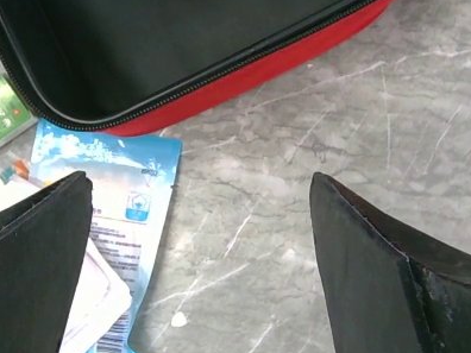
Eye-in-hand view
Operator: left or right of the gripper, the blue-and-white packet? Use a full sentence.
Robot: To center on the blue-and-white packet, the arm must translate left.
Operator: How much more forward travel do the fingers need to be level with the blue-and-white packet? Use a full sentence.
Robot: Depth-wise, along the approach, the blue-and-white packet lies in front of the fingers by 0.086 m.
